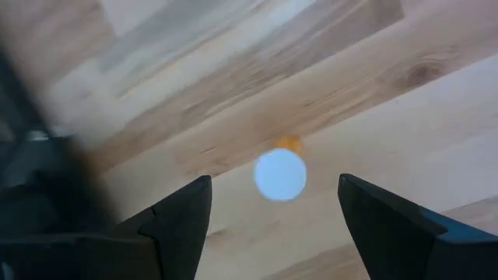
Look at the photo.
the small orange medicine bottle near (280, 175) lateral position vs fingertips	Right 0.4 centimeters.
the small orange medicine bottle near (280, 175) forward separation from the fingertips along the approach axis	1.8 centimeters.
